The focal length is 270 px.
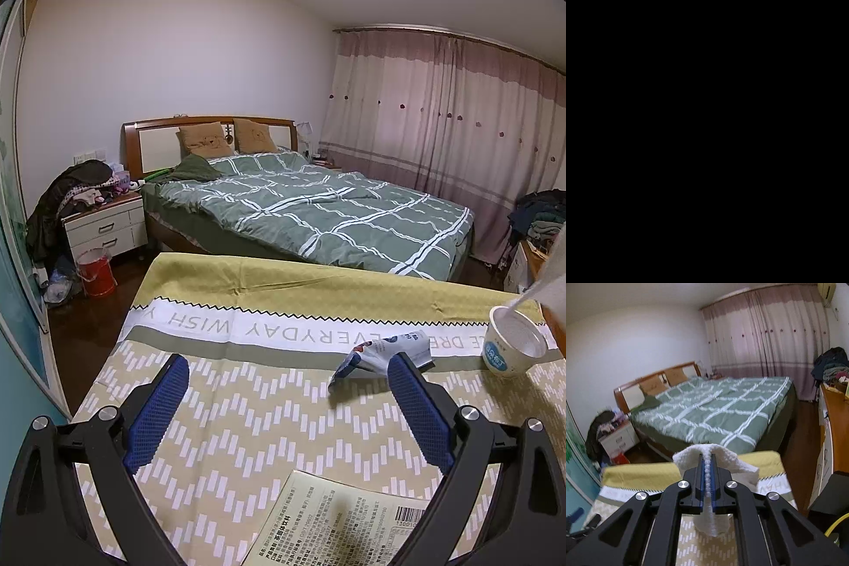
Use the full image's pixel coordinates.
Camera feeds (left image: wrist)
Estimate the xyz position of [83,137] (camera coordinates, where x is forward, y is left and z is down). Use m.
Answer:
(1.359, 1.497, -1.100)

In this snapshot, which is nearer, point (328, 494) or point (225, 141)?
point (328, 494)

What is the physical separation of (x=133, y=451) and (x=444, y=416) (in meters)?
0.097

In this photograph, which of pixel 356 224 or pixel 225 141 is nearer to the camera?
pixel 356 224

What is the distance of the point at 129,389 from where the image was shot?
0.193 m

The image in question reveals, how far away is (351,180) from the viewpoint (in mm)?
1974

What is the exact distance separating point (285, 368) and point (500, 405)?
9.30 inches

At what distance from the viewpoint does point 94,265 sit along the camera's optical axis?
1.323m

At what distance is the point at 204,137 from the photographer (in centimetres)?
194.2

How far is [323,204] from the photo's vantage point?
129.3 centimetres

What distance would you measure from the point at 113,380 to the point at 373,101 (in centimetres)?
354.4

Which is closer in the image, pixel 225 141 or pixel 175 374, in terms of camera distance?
pixel 175 374

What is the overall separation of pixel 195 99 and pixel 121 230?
1350mm

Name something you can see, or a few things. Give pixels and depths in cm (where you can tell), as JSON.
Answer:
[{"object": "printed paper sheet", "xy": [344, 518]}, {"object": "white cup", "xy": [514, 344]}, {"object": "bed", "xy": [309, 209], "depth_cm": 116.8}, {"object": "crumpled blue-white wrapper", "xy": [379, 352], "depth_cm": 23.0}, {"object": "patterned tablecloth", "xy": [244, 418], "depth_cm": 18.8}, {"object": "red bucket", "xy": [96, 273], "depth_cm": 134.6}]

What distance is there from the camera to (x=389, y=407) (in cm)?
20.2

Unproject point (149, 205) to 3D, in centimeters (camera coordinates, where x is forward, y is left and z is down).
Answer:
(160.5, 90.6, -53.0)

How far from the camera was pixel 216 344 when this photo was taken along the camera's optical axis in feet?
0.825

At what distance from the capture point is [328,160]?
328.9 cm
